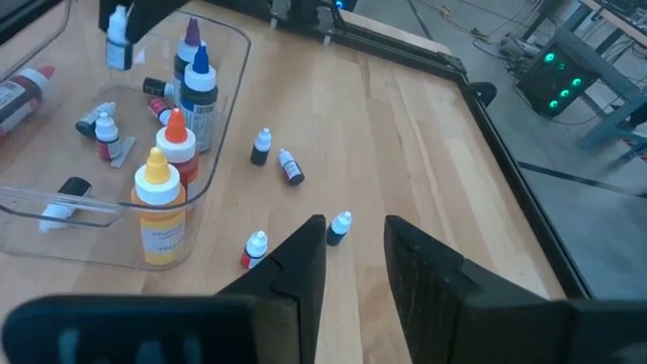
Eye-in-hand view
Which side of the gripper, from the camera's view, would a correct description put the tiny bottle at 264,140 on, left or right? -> Left.
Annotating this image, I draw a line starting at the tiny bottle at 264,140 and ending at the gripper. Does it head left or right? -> Right.
